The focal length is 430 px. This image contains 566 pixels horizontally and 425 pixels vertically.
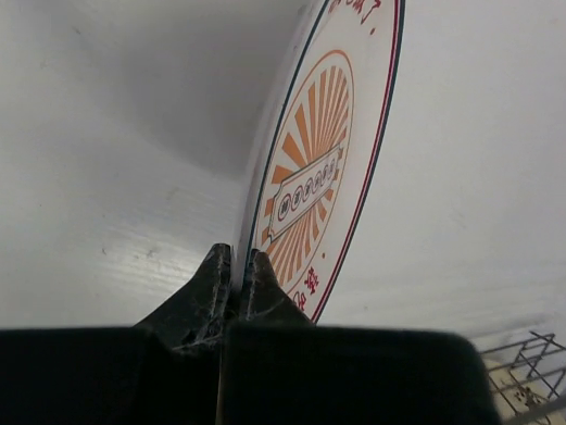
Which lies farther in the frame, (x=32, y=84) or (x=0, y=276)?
(x=0, y=276)

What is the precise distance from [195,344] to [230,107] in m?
0.185

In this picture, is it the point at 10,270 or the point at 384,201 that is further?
the point at 384,201

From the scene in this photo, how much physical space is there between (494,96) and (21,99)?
0.323m

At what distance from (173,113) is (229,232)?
84 mm

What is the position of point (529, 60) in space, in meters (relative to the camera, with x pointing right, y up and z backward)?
(0.191, 0.118, -0.339)

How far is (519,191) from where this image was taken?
1.357 feet

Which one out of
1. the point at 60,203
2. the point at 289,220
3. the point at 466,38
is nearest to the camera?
the point at 289,220

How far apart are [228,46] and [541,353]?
2.089 feet

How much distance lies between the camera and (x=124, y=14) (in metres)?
0.189

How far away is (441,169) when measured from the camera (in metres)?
0.343

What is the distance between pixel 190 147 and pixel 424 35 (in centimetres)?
16.9

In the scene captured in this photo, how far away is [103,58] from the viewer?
192mm

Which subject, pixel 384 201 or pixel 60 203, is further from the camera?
pixel 384 201

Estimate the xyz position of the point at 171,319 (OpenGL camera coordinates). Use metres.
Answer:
(-0.022, -0.021, -0.083)

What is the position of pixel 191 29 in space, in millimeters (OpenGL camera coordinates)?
(-45, 90, -206)

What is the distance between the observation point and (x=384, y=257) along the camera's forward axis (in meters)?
0.356

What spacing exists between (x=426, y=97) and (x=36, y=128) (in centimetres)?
24.5

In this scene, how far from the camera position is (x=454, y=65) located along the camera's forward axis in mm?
303

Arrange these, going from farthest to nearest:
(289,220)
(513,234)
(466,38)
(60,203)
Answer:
(513,234) > (466,38) > (60,203) > (289,220)

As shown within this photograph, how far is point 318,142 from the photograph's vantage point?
0.181m

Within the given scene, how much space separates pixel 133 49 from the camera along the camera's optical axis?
0.197 meters

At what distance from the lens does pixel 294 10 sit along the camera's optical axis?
22.8 centimetres
